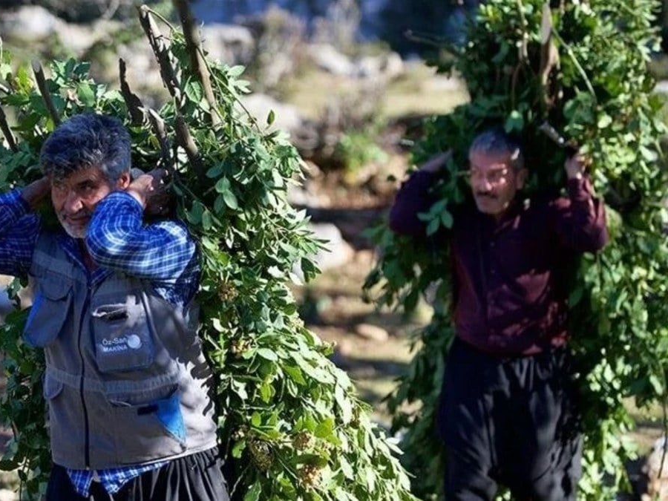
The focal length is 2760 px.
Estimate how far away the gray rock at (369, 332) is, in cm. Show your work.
Endpoints: (355, 328), (388, 337)
True size ≈ 22.3 cm
Apparent size = √((388 − 355)² + (337 − 328)²) = 34 px
Depth = focal length × true size ÷ apparent size = 2760 × 22.3 ÷ 34 = 1810.2 cm
